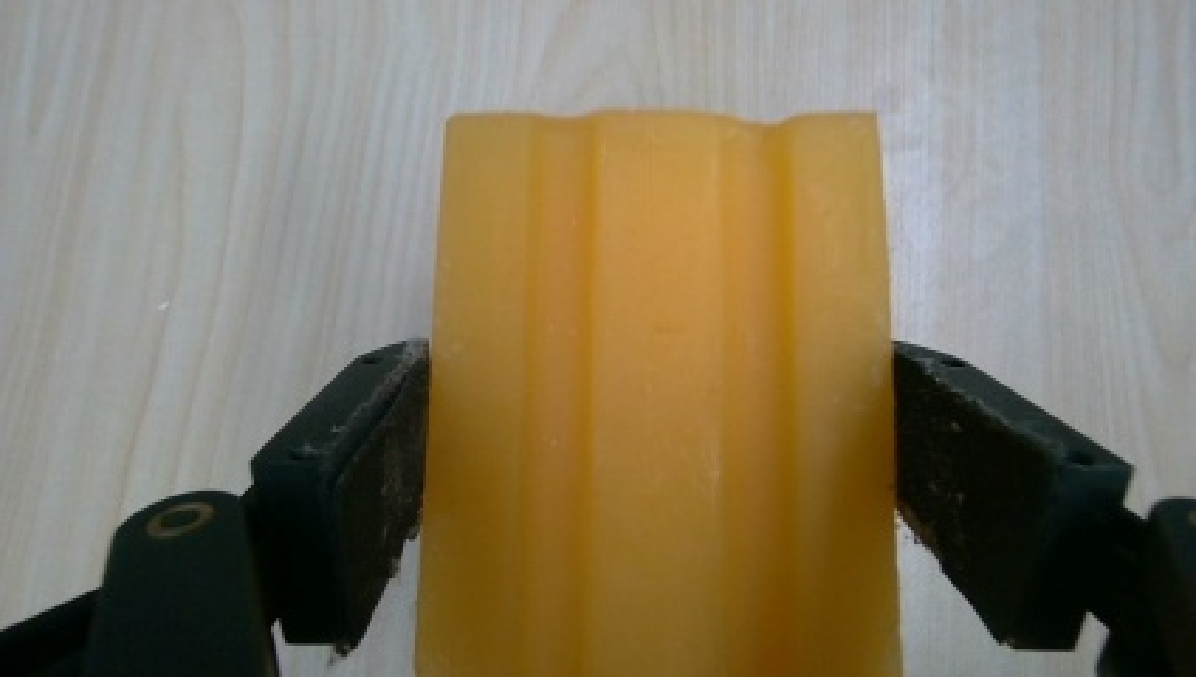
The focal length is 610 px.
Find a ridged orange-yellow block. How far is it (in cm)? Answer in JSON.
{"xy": [658, 500], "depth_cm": 7.9}
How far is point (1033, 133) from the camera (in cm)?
18.3
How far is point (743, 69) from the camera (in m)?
0.19
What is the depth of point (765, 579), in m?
0.08
